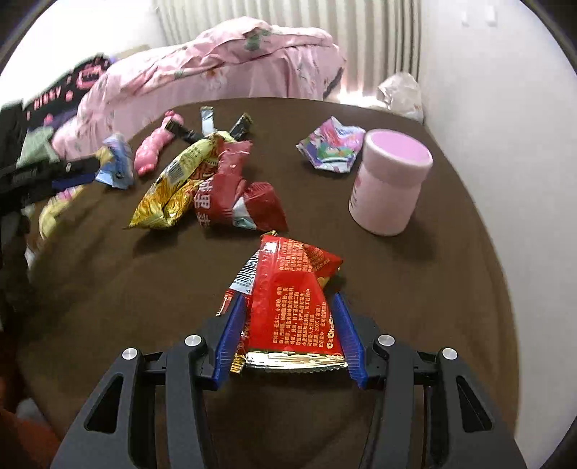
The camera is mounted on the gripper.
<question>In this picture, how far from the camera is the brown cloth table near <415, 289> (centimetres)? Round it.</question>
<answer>13 centimetres</answer>
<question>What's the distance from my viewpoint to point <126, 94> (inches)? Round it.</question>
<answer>18 inches</answer>
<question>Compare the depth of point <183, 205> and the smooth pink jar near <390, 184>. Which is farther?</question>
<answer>Point <183, 205></answer>
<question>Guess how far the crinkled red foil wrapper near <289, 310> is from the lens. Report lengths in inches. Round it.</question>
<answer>4 inches</answer>
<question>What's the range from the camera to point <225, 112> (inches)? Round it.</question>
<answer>13 inches</answer>
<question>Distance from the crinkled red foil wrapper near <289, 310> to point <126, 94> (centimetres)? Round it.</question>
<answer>84 centimetres</answer>
